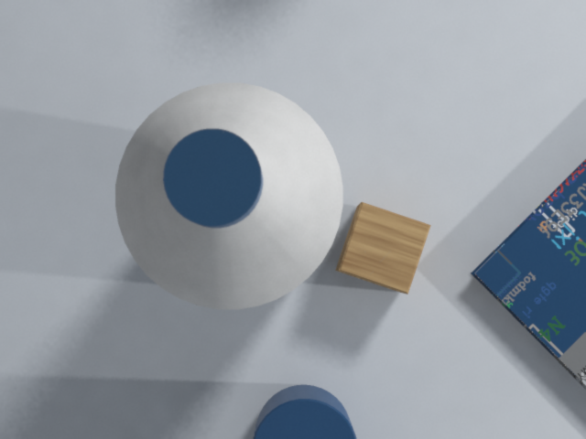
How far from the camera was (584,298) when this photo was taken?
587 mm

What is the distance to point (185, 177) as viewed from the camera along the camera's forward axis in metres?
0.293

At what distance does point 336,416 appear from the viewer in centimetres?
53.5

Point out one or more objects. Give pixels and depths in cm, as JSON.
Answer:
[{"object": "block", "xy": [383, 248], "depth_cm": 56.0}]

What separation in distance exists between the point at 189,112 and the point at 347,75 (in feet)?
0.899

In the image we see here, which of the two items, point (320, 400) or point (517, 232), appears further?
point (517, 232)

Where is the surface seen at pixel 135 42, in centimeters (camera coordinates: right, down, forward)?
(-10.0, -11.2, 60.9)

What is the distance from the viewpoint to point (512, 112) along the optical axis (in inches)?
23.91

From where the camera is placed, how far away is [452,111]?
1.992 feet

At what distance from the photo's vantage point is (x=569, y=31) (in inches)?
24.01

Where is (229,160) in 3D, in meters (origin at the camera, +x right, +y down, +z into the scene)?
(-0.019, -0.018, 0.293)

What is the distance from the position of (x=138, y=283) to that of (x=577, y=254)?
0.271 meters

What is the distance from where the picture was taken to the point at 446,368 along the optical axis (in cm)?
60.0

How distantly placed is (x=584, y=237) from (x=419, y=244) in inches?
4.26

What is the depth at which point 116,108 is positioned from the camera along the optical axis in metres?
0.607

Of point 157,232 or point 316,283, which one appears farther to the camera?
point 316,283

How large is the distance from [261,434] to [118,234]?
159 millimetres

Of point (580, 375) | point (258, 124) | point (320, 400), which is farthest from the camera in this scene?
point (580, 375)
